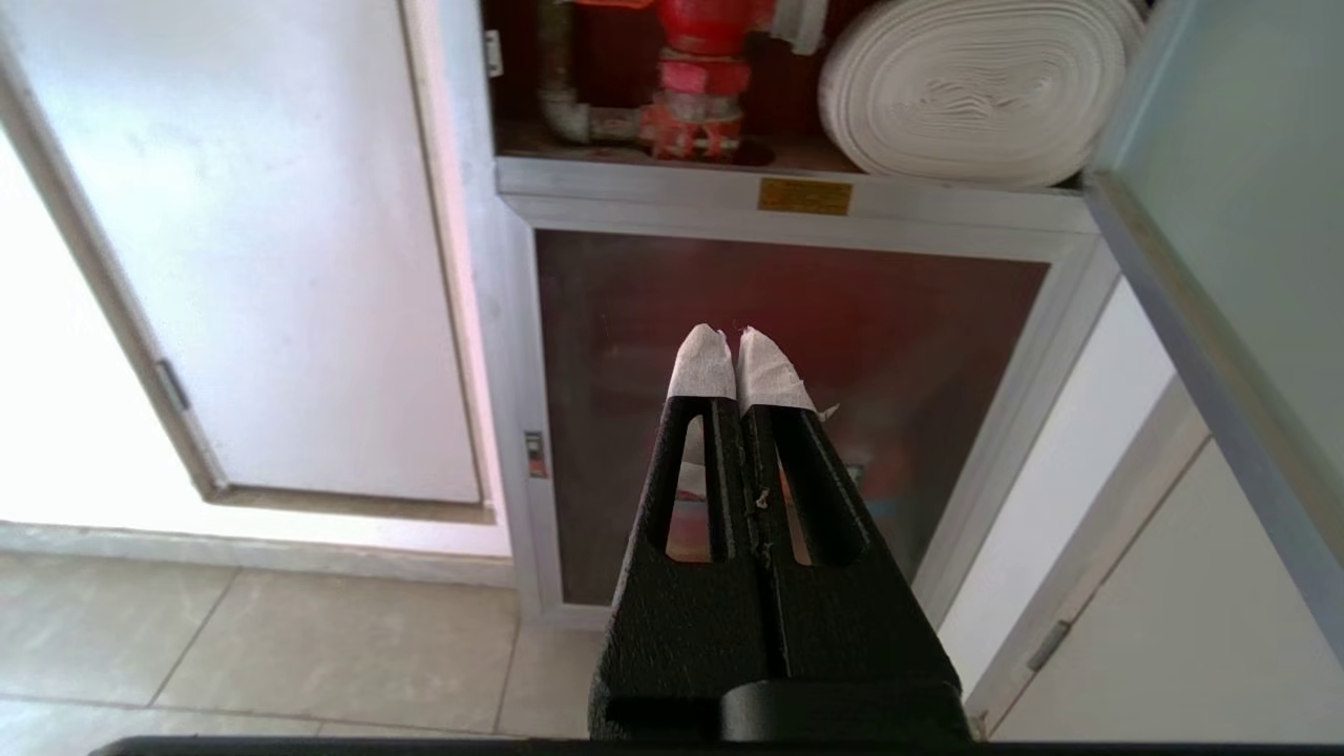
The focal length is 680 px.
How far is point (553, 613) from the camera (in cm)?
115.5
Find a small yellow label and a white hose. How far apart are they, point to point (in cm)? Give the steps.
Small yellow label: at (791, 195), depth ~ 68.5 cm
White hose: at (968, 82), depth ~ 65.3 cm
Difference in the image plane ~ 19.5 cm
Depth difference = 68.5 - 65.3 = 3.2 cm
Straight-line distance = sqrt(difference in the image plane**2 + depth difference**2) = sqrt(19.5**2 + 3.2**2) = 19.8 cm
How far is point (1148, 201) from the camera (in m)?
0.57
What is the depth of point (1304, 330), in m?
0.37
